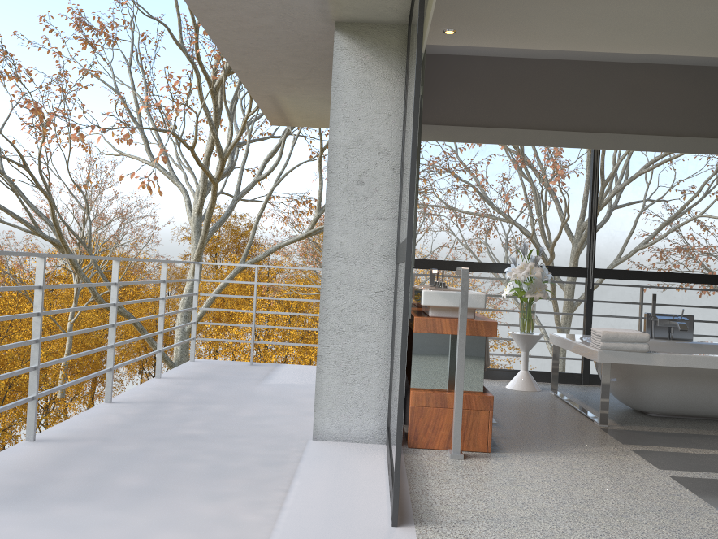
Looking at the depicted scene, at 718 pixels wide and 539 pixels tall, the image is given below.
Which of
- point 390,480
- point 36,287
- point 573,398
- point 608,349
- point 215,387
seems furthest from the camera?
point 573,398

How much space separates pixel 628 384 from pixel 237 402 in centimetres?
276

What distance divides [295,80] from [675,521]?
377cm

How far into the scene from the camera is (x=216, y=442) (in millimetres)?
3798

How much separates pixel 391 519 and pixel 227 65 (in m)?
14.6

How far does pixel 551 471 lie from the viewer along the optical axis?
3602mm

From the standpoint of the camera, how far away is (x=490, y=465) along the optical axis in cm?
364

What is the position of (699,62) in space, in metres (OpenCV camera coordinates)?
(3.10, -1.88, 6.55)

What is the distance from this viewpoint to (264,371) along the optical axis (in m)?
6.41

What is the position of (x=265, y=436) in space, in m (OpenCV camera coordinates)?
(-0.52, 0.92, 3.98)

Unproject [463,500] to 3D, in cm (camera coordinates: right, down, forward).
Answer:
(44, 97, 305)

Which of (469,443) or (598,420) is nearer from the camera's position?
(469,443)

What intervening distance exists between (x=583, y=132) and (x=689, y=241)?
2.46 metres

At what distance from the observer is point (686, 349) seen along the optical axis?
232 inches

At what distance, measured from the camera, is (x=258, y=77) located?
5243mm

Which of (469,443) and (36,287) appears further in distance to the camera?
(469,443)

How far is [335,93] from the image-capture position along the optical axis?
13.0 feet

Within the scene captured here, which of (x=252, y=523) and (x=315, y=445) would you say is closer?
(x=252, y=523)

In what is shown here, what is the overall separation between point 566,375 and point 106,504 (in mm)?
4882

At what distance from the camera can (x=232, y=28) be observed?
417 centimetres

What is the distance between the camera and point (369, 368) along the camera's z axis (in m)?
3.96

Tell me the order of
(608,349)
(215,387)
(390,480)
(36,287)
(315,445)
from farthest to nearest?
(215,387)
(608,349)
(315,445)
(36,287)
(390,480)

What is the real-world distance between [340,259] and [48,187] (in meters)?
11.3
